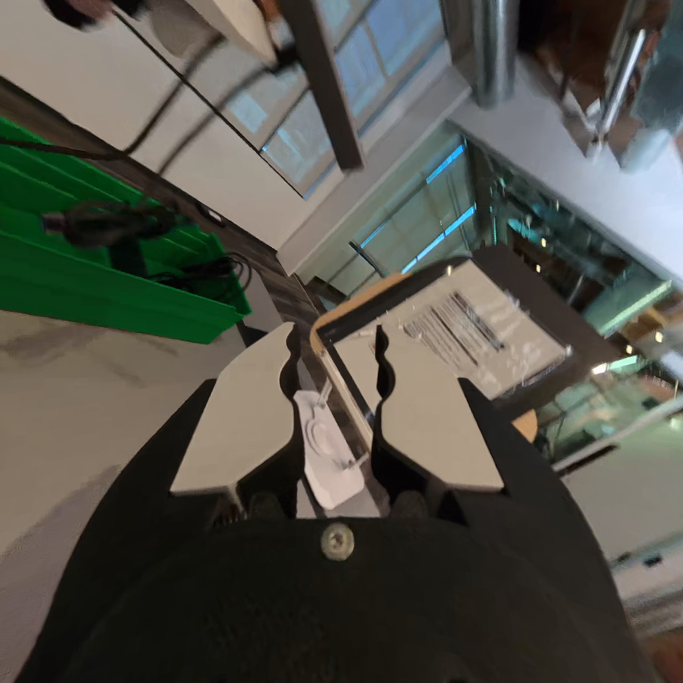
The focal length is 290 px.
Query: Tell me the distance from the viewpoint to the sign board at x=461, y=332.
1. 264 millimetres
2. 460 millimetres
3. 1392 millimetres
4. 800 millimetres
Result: 2
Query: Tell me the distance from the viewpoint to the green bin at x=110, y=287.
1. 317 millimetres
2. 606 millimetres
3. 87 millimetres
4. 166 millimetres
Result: 1
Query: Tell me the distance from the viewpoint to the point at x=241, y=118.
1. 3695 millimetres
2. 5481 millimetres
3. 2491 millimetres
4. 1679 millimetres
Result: 3
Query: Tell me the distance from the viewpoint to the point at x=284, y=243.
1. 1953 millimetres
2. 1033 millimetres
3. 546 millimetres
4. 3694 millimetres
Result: 4
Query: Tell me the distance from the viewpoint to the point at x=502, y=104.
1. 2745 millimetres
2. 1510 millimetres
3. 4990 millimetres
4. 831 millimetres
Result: 1
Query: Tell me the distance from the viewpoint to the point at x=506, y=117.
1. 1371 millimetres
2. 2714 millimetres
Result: 2
